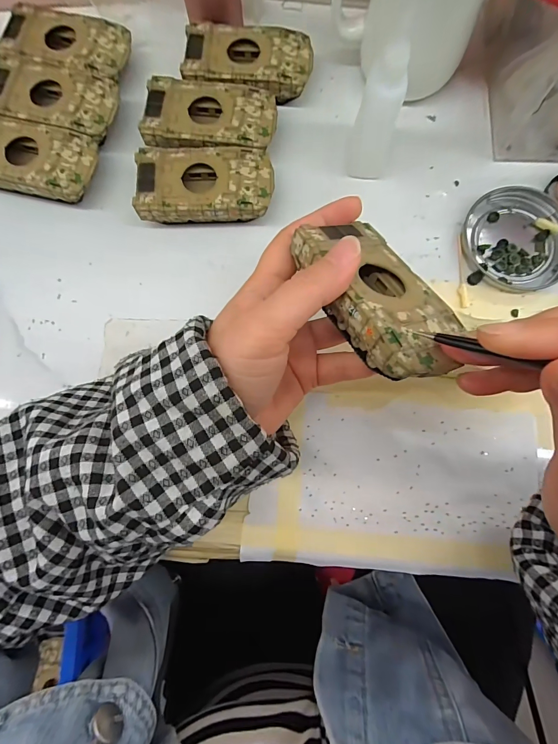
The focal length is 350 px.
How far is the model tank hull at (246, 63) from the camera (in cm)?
27.5
